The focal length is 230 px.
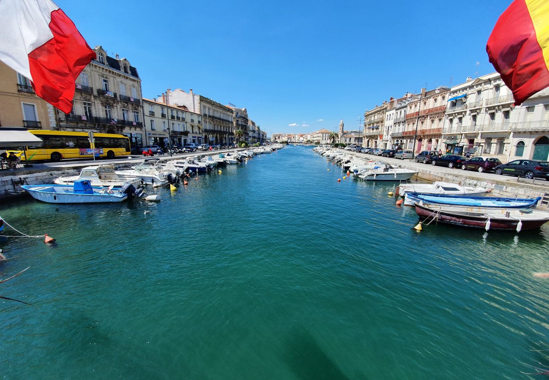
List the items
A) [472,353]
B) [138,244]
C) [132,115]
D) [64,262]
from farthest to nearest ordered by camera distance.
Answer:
1. [132,115]
2. [138,244]
3. [64,262]
4. [472,353]

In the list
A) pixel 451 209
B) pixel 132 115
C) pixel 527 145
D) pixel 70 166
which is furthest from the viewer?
pixel 132 115

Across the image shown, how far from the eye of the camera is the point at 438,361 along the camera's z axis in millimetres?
4992

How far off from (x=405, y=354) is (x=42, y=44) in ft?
30.6

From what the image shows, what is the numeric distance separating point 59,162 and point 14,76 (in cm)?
926

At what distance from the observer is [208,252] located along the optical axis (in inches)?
370

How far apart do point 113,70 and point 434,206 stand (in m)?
42.6

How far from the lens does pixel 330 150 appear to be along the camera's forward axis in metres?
79.2

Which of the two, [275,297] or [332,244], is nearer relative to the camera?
[275,297]

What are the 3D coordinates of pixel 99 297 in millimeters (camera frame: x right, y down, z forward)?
(-5166, 3184, 6715)

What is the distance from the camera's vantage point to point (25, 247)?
948cm

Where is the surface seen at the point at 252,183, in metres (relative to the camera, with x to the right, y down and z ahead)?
(-2.42, -0.77, 25.28)

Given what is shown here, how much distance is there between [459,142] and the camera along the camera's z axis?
33.5 metres

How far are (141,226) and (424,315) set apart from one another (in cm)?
1265

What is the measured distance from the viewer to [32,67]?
147 inches

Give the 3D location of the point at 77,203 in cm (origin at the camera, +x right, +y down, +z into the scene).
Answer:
(-1332, 93, 1541)

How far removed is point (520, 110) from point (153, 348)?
1494 inches

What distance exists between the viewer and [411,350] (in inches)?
206

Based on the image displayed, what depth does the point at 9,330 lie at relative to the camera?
5.55 m

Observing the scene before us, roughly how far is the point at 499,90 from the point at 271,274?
122 ft

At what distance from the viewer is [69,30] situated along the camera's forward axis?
403cm

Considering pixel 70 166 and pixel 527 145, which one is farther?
pixel 527 145
